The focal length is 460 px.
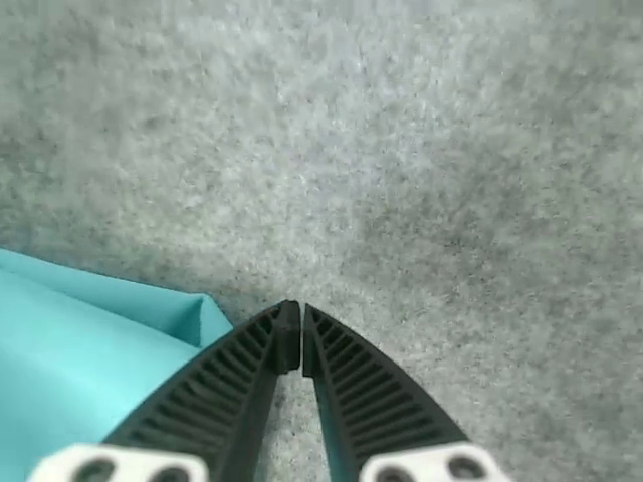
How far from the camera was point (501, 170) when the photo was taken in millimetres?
163

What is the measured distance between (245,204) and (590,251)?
125mm

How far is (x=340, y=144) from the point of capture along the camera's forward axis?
164 mm

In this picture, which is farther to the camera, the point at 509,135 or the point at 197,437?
the point at 509,135

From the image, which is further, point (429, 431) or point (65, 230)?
point (65, 230)

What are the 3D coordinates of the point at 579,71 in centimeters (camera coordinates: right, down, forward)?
(9.0, -5.7, 15.8)

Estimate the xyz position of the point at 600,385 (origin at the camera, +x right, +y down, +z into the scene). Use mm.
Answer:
(104, 54, 168)

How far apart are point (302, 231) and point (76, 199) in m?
0.09

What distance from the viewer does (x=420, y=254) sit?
0.17 m

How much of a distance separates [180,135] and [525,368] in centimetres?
15.3

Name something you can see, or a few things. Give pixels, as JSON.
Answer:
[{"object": "teal shirt", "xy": [90, 350]}]

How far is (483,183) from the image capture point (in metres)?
0.16

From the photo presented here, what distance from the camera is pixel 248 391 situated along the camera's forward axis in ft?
0.31

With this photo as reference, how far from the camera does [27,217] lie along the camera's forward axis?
174 mm

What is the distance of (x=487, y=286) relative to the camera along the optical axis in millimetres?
167

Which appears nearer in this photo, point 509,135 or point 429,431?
point 429,431

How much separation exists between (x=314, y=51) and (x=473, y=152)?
67 mm

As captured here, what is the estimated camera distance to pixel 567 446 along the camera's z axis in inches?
6.70
